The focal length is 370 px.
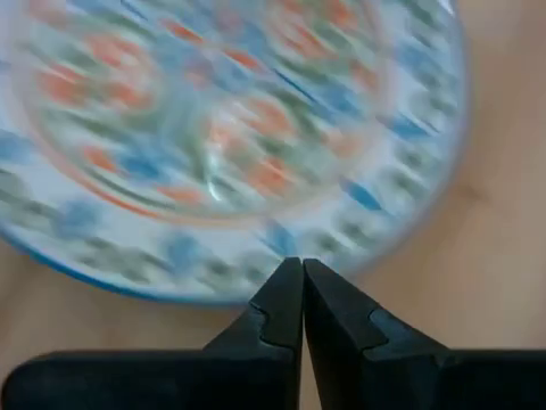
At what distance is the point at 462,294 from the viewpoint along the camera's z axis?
0.471ft

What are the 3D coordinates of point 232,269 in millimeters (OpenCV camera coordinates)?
(-13, 21, 122)

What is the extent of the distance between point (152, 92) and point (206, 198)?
0.05 meters

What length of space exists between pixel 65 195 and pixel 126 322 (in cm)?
4.7

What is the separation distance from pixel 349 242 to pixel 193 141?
0.07m

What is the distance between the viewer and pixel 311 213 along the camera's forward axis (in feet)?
0.44

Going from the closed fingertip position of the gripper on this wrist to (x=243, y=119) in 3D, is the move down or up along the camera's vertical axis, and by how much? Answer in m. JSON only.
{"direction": "up", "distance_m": 0.053}

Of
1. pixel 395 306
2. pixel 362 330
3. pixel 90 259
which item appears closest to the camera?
pixel 362 330

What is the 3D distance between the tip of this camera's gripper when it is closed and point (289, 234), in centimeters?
2.3

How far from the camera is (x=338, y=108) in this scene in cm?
14.8

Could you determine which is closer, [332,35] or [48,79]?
[48,79]

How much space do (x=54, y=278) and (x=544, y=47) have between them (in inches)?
9.48

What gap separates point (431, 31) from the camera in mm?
168

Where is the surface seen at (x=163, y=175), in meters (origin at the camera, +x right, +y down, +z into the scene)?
(-0.038, -0.010, 0.128)

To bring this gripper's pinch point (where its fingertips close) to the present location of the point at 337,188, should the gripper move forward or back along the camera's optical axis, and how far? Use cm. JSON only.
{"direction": "forward", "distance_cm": 2.9}

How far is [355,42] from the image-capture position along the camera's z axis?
157 mm

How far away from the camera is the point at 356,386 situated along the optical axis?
0.06 metres

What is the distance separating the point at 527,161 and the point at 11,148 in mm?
205

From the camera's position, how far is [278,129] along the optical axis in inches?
5.55

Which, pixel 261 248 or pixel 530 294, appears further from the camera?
pixel 530 294

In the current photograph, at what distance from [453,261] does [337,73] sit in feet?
0.29

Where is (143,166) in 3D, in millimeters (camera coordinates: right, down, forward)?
(-45, -13, 128)

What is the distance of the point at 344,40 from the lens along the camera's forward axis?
0.16 metres

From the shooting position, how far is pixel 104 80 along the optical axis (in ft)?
0.44

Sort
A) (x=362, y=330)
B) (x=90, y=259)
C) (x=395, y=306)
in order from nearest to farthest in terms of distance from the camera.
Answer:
(x=362, y=330), (x=90, y=259), (x=395, y=306)

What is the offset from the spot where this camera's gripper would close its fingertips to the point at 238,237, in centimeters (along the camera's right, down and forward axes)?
(-2.1, -0.9, 1.6)
